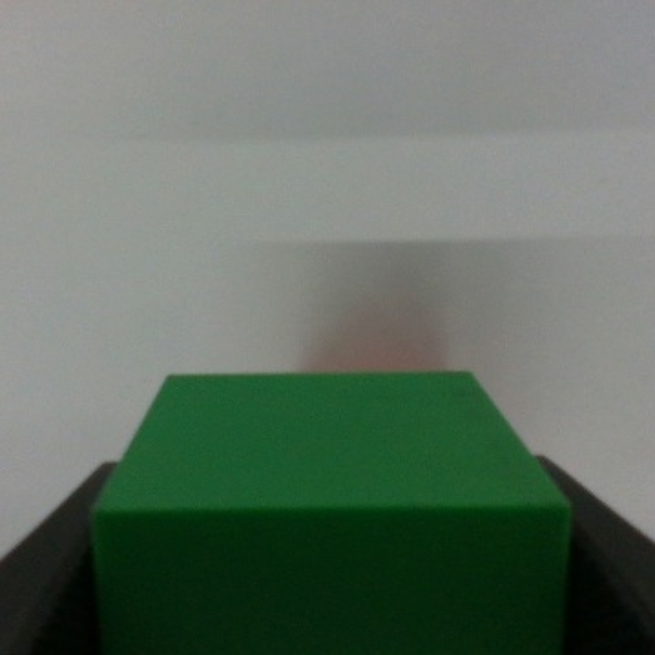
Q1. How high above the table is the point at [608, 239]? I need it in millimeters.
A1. 0

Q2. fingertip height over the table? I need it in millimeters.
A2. 135

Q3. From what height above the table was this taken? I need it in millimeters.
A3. 253

